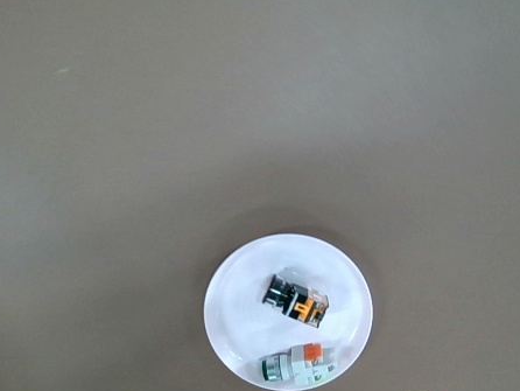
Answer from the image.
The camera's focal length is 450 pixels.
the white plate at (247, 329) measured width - 18.8 cm
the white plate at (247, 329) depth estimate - 51.9 cm
